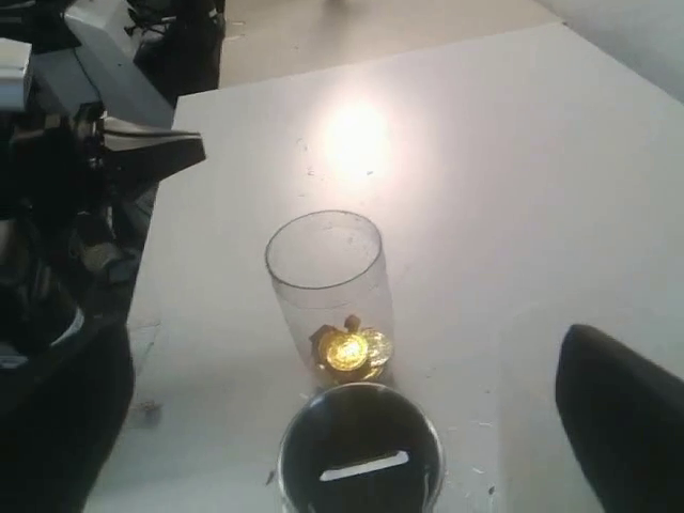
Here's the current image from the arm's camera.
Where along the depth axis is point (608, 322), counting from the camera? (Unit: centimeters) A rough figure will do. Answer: roughly 48 centimeters
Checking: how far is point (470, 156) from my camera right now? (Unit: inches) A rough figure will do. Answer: roughly 29 inches
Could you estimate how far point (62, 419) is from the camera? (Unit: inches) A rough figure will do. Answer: roughly 4 inches
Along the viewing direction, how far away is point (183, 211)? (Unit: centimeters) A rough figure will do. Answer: roughly 74 centimeters
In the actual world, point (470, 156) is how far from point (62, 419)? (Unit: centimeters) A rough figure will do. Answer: roughly 69 centimeters
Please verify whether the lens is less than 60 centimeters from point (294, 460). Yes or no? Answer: yes
